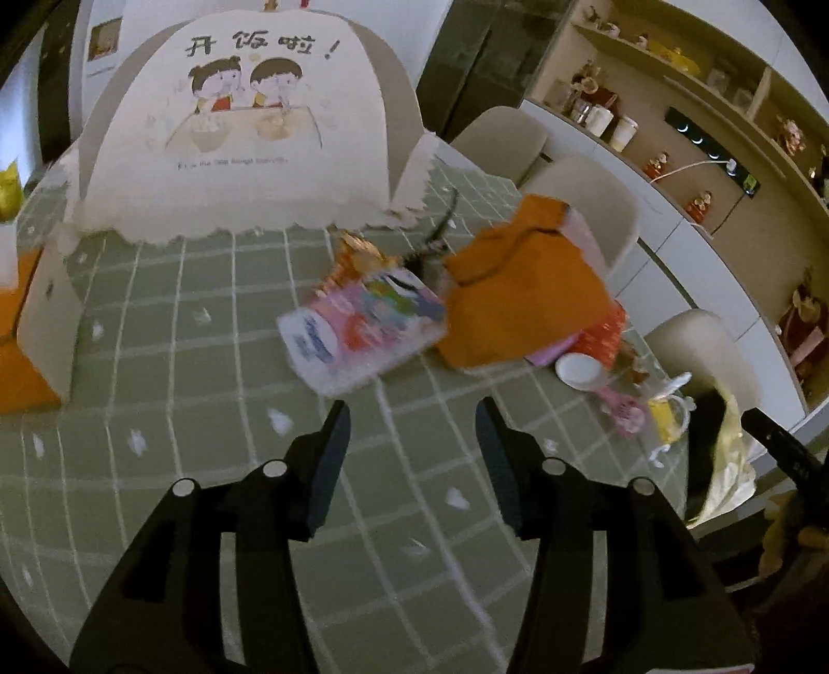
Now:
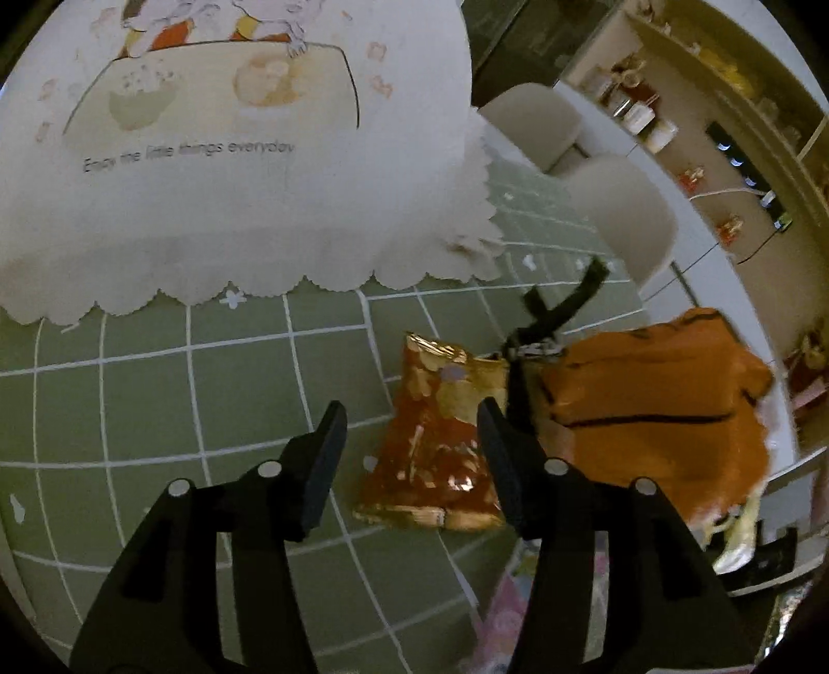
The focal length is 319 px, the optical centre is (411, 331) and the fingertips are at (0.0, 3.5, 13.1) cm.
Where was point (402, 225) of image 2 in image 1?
[350, 198]
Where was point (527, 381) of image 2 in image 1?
[424, 271]
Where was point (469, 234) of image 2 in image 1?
[398, 205]
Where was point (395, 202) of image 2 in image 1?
[345, 186]
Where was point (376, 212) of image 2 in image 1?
[334, 191]
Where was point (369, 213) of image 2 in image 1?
[330, 192]
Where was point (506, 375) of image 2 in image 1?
[400, 259]
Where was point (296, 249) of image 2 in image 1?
[290, 209]
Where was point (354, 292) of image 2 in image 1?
[322, 230]
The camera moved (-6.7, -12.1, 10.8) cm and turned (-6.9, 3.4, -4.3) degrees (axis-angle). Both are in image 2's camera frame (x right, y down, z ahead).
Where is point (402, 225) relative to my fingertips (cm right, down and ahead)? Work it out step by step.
In image 1: (350, 198)
Lens distortion: too large to triangulate
Depth: about 19.0 cm
Right of the camera: about -0.6 cm
Down from the camera: about -6.6 cm
Offset = (right, down, depth) - fingertips = (-0.6, -6.6, 19.0) - (0.0, 3.5, 13.1) = (-0.6, -10.1, 5.9) cm
Between the fingers? no
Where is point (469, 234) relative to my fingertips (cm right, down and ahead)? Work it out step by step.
In image 1: (398, 205)
Lens distortion: small
Corrected for the turn = (398, 205) rotated by (6.9, -3.4, 4.3) degrees = (389, 156)
Parallax in x = 389 - 469 = -80 px
Pixels from centre = 389 - 411 = -22 px
Depth = (focal length * move right - pixels from centre * move ahead) / parallax = (319 * (-6.7) - (-22) * 10.8) / (-80) = (-2137.3 - (-237.6)) / (-80) = -1899.7 / (-80) = 23.7 cm
Right of the camera: about 4.5 cm
Down from the camera: about -7.5 cm
Offset = (right, down, depth) - fingertips = (4.5, -7.5, 23.7) - (0.0, 3.5, 13.1) = (4.5, -11.0, 10.6) cm
Between the fingers? no
